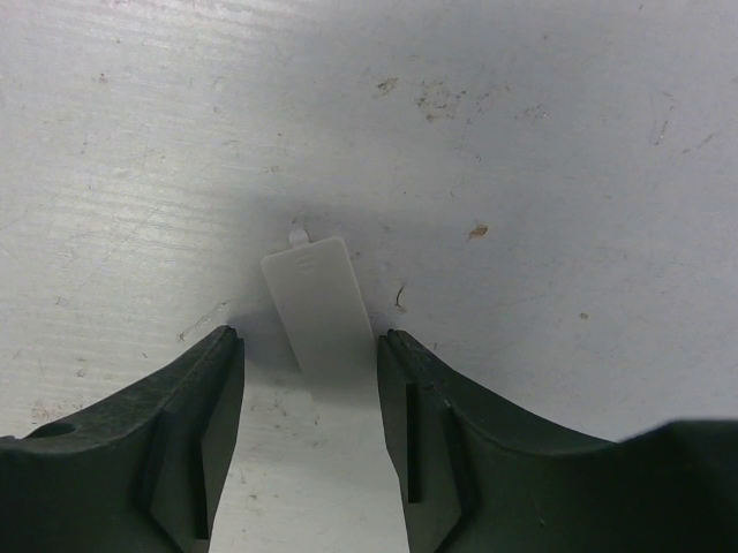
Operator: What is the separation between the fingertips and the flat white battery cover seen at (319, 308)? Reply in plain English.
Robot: It measures 0.4in.
